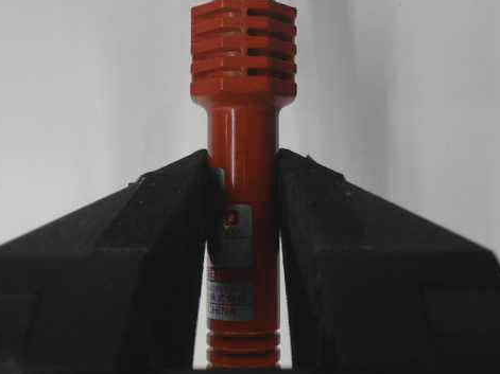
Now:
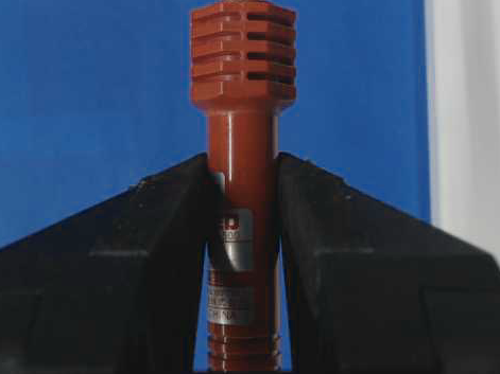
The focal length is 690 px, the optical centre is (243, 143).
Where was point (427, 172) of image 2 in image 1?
out of view
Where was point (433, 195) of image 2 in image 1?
out of view
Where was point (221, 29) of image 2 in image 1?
moved
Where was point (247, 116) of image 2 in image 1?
moved
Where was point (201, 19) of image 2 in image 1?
moved
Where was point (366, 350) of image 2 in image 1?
on the gripper
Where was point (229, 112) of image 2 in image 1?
moved
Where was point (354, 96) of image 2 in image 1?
out of view
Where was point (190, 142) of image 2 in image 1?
out of view
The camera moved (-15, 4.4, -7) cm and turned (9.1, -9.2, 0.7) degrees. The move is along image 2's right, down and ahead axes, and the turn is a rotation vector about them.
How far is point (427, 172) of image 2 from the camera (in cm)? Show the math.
In image 1: out of view, so can't triangulate
Estimated depth: about 28.7 cm
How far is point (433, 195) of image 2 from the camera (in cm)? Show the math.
In image 1: out of view, so can't triangulate
Estimated depth: about 28.6 cm
